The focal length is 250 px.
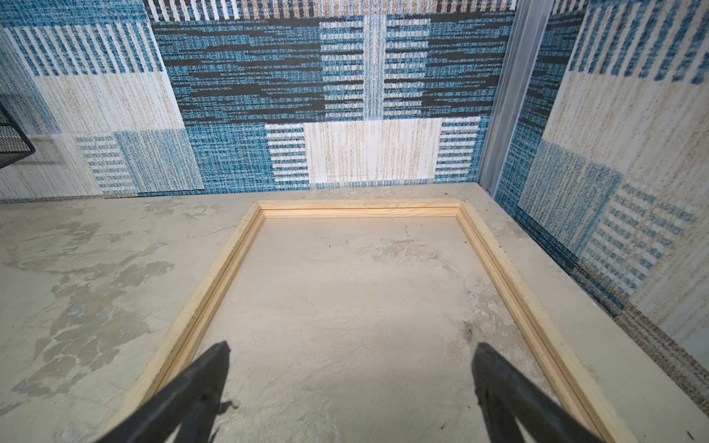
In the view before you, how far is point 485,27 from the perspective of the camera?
1.254 ft

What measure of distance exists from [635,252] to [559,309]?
10.6cm

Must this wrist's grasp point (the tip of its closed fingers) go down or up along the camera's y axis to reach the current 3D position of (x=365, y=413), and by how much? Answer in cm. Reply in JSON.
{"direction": "down", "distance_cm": 8.3}

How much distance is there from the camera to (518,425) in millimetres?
81

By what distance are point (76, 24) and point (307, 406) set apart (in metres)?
0.58

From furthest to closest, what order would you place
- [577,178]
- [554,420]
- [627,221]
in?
1. [577,178]
2. [627,221]
3. [554,420]

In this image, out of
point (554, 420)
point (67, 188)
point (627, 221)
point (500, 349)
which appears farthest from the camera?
point (67, 188)

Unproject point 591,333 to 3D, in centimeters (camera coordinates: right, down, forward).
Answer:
(22.3, 9.9, 23.0)

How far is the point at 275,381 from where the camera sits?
20.1 centimetres

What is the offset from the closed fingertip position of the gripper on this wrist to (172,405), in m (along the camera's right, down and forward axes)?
(-0.047, -0.004, -0.028)

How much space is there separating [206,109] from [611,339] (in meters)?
0.60

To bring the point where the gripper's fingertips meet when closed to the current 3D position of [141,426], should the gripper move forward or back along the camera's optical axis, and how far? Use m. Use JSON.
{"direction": "back", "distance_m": 0.035}

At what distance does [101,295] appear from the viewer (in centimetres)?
27.6

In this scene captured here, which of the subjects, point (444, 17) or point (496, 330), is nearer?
point (496, 330)

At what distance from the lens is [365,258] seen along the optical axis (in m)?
0.32

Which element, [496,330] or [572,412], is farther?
[496,330]

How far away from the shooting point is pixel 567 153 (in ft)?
1.09

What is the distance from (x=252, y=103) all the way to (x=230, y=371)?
383 mm

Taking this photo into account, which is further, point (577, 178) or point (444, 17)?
point (444, 17)

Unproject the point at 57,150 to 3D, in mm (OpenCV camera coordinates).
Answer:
(-534, -117, 451)

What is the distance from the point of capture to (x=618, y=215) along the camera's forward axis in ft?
0.91

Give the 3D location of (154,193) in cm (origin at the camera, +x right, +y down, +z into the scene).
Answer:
(-39.2, -4.7, 49.7)

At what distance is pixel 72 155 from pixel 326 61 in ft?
1.62

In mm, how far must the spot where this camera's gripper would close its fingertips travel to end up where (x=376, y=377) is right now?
130

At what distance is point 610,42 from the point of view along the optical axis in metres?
0.27

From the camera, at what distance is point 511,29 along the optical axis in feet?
1.26

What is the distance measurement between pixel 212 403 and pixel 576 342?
290mm
